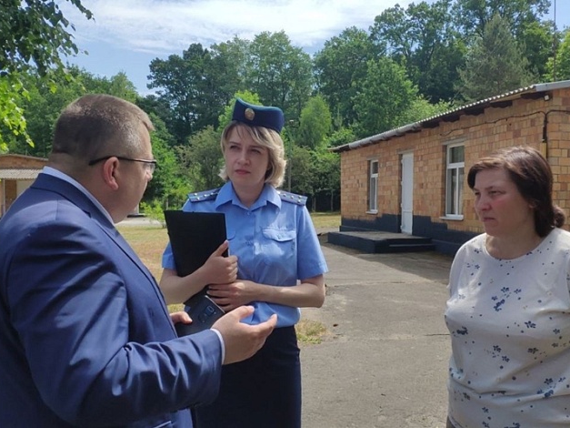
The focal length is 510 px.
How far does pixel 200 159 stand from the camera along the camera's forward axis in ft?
125

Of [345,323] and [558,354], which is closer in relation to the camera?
[558,354]

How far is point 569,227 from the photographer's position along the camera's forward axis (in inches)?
401

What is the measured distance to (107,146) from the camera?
131cm

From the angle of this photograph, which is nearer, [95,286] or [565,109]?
[95,286]

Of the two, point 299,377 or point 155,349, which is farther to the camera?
point 299,377

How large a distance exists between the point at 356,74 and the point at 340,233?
5358 centimetres

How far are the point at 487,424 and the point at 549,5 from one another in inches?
2795

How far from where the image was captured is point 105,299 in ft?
3.62

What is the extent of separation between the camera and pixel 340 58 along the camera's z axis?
227 ft

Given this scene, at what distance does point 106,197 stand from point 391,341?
5.06 m

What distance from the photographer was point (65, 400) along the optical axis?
1.04 m

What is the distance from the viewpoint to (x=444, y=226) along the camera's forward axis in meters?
14.1

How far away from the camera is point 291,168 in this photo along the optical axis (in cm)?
3847

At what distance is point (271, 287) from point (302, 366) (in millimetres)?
3094

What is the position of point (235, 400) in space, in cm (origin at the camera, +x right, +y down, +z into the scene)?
(-21, 78, 215)

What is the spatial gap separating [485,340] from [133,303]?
1411mm

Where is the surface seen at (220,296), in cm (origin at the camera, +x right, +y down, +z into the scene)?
(-25, 32, 203)

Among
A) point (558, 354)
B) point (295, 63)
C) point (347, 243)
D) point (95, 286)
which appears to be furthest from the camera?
point (295, 63)

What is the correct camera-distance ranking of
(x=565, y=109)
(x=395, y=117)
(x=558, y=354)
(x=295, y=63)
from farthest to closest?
(x=295, y=63) → (x=395, y=117) → (x=565, y=109) → (x=558, y=354)

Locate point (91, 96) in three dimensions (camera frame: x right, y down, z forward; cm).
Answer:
(-52, -31, 138)

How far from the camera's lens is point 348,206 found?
69.8 feet

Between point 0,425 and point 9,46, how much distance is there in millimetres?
4731
